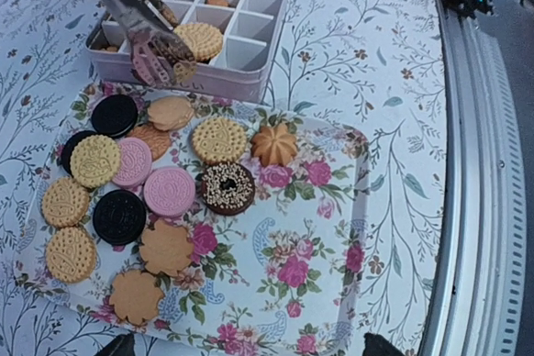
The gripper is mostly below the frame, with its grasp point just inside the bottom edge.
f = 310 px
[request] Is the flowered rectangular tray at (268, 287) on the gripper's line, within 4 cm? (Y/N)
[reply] N
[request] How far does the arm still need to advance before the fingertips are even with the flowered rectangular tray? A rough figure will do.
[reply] 13 cm
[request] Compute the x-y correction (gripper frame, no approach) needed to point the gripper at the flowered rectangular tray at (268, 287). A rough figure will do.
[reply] right by 1 cm, then down by 8 cm
